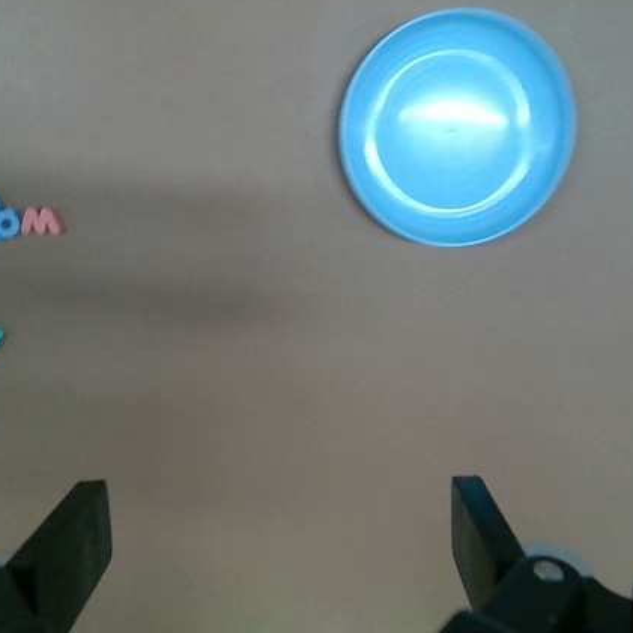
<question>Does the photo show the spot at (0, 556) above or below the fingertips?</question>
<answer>below</answer>
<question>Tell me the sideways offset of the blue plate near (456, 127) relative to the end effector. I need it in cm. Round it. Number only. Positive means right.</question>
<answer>+13</answer>
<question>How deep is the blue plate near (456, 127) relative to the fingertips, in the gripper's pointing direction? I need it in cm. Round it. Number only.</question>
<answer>37</answer>
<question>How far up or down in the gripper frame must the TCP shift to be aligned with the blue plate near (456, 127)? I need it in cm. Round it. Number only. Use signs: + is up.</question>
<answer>+15</answer>
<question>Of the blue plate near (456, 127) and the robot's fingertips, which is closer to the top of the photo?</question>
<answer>the blue plate near (456, 127)</answer>
